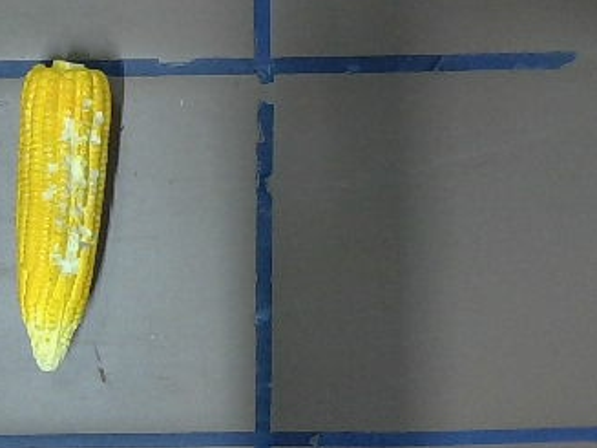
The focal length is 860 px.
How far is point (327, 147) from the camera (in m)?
0.509
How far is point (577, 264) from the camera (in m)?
0.522
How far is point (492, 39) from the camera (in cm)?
49.7
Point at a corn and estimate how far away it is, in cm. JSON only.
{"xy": [64, 207], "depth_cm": 47.3}
